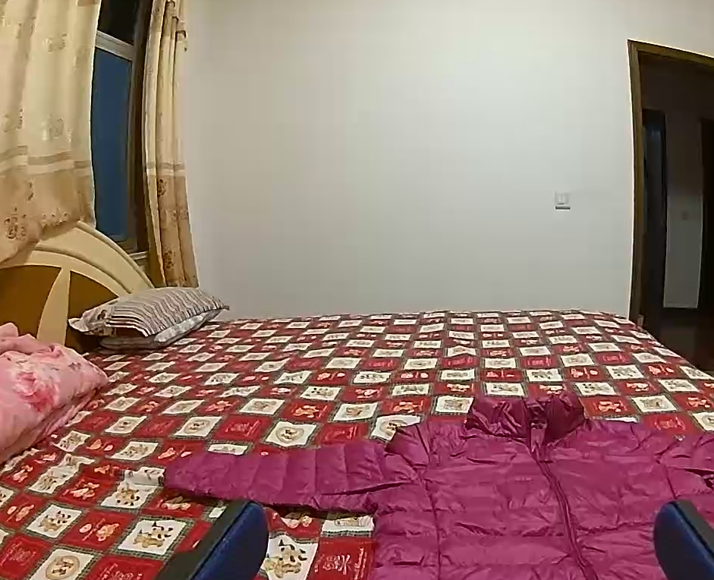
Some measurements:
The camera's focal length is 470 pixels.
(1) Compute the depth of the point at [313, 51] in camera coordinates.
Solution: about 240.8 centimetres
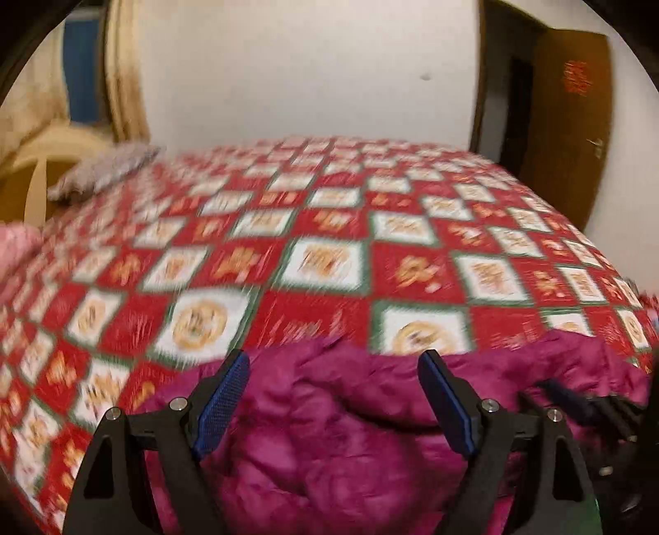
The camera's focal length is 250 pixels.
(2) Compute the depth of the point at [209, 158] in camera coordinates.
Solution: about 73.9 centimetres
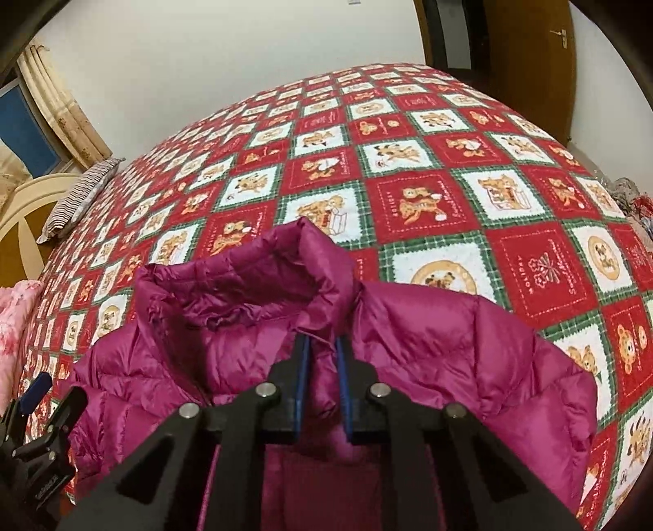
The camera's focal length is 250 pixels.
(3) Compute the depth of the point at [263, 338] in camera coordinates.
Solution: about 16.4 centimetres
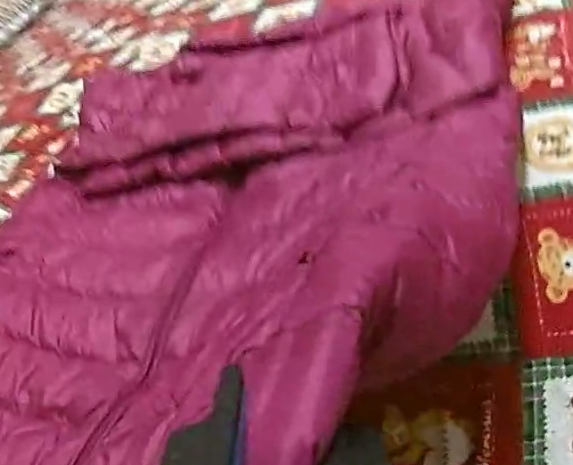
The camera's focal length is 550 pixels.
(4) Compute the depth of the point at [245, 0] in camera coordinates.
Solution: about 76.7 centimetres
